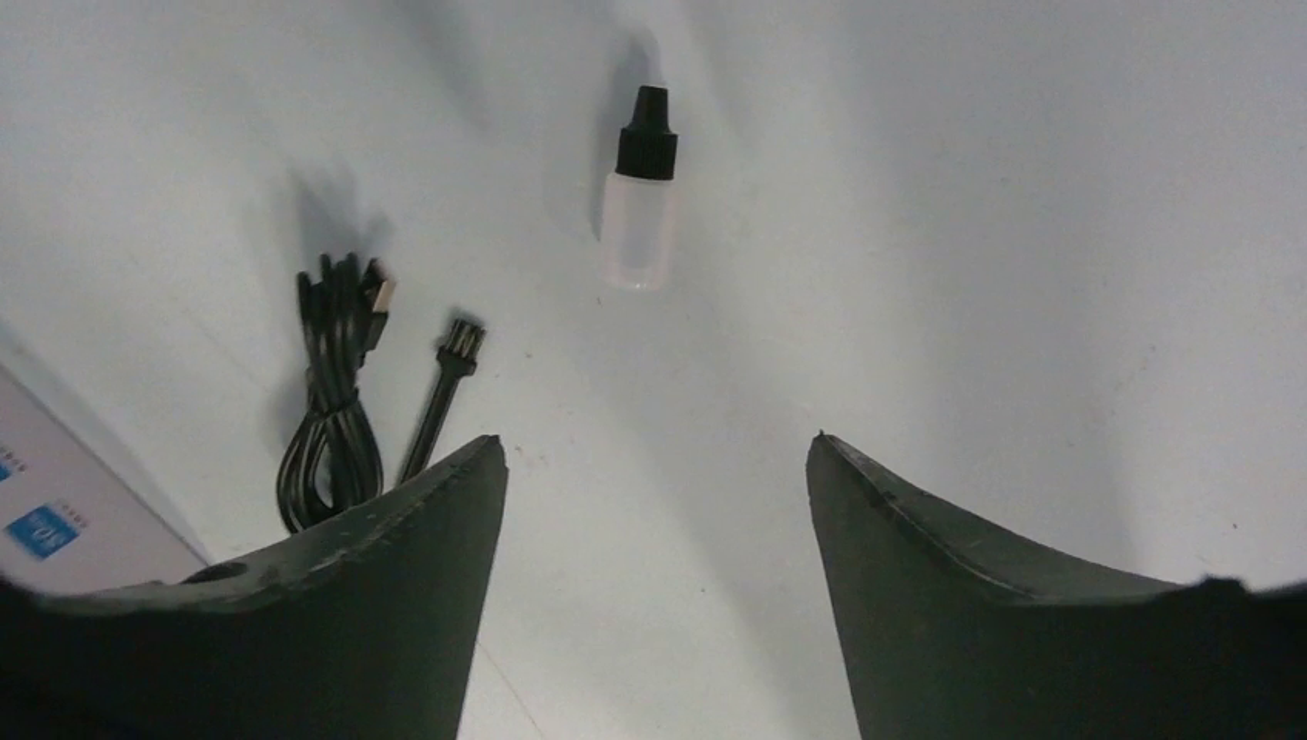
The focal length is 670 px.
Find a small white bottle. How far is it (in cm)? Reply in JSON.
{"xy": [637, 230], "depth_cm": 18.9}
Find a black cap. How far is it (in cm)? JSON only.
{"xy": [646, 145], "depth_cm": 17.5}
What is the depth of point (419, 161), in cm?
19.8
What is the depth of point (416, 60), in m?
0.187
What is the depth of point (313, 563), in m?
0.077
